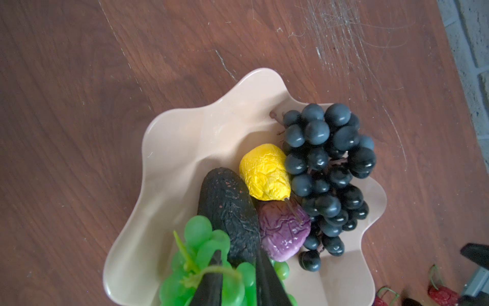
**Question:** How far should you strafe to line up with the yellow fruit at <264, 172>? Give it in centimeters. Reply in plain English.
**Answer:** With respect to the gripper tips, the lateral displacement of the yellow fruit at <264, 172> is 2.4 cm to the right.

**Question:** Would the yellow fruit at <264, 172> remain out ahead of the end effector after it moves 20 cm forward? Write 1 for yes and 0 for no.
**Answer:** 0

**Question:** Work out how far left or right the thin green stem at <211, 270> is from the claw. Give it in centimeters. Reply in plain English.
**Answer:** With respect to the gripper tips, the lateral displacement of the thin green stem at <211, 270> is 1.2 cm to the left.

